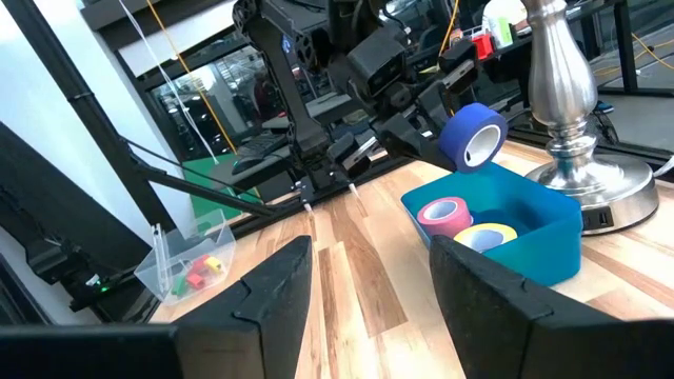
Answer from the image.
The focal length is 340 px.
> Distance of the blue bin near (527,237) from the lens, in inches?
I'd estimate 10.9 inches.
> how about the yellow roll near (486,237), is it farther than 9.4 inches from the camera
Yes.
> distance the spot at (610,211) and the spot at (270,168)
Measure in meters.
Close to 0.769 meters.
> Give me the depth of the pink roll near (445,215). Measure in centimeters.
It's roughly 35.8 centimeters from the lens.
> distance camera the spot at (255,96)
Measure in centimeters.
Roughly 319.6 centimeters.
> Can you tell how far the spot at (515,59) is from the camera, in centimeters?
The camera is 246.4 centimeters from the spot at (515,59).
